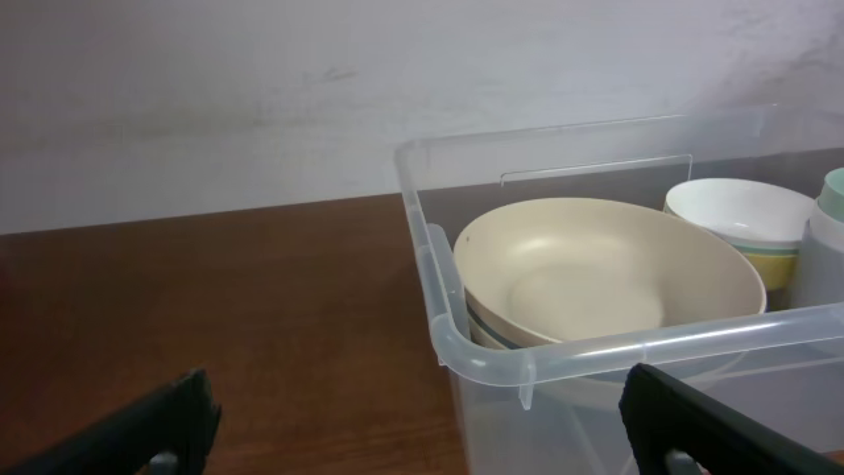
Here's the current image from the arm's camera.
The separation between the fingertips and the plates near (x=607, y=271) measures 319 millimeters.
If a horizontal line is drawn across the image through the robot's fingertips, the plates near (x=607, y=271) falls above it.
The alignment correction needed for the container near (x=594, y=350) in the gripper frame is 73 millimeters right and 50 millimeters down.
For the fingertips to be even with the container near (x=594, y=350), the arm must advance 71 millimeters.
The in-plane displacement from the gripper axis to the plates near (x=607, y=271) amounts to 160 millimeters right and 117 millimeters down.
